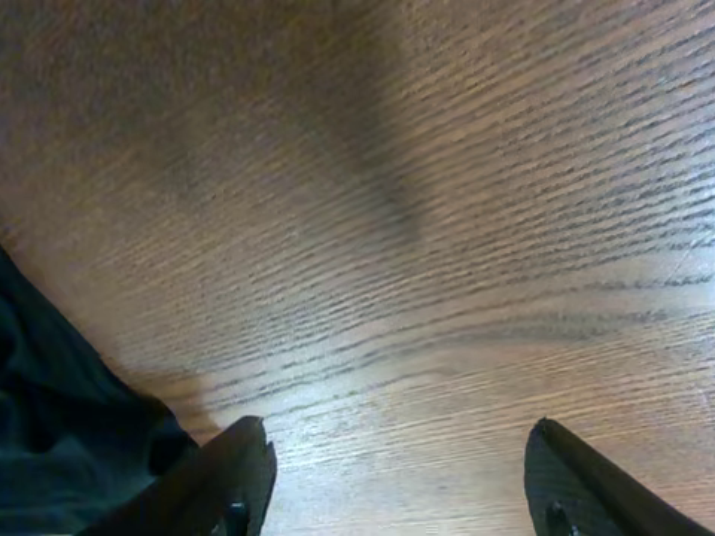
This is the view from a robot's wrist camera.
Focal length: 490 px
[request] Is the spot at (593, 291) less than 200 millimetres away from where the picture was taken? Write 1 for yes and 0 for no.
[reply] 1
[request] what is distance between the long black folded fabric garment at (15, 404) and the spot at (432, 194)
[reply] 182 millimetres
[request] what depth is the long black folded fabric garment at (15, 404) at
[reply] 196 millimetres
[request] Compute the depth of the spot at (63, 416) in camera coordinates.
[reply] 201 millimetres
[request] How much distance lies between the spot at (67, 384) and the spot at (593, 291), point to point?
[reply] 196 millimetres
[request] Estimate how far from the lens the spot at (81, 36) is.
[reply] 128 millimetres
